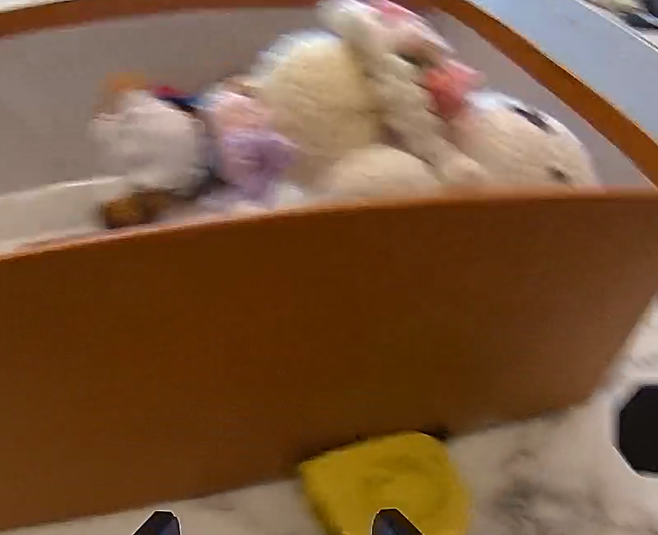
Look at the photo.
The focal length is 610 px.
From the lens, the spot at (650, 119) is about 1262 mm away.
In the depth comparison of the yellow case at (389, 488) and the spot at (136, 272), the closer one is the spot at (136, 272).
Along the camera's viewing axis, the spot at (455, 97) is 165 mm out.
distance from the yellow case at (389, 488) to the spot at (455, 97) is roughly 124 mm
For the spot at (78, 510) versus the spot at (338, 181), closer to the camera is the spot at (338, 181).
